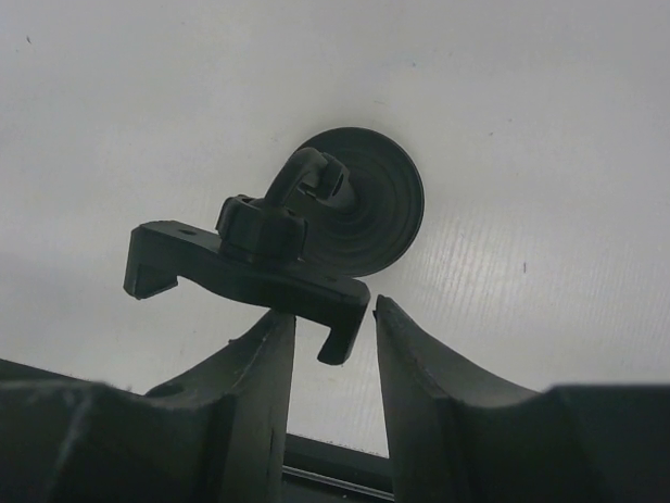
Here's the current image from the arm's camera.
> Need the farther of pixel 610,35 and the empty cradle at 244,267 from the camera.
pixel 610,35
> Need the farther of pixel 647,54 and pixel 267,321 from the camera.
pixel 647,54
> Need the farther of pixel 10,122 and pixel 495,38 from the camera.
pixel 10,122
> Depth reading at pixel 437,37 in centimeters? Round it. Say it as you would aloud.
thirty-one centimetres
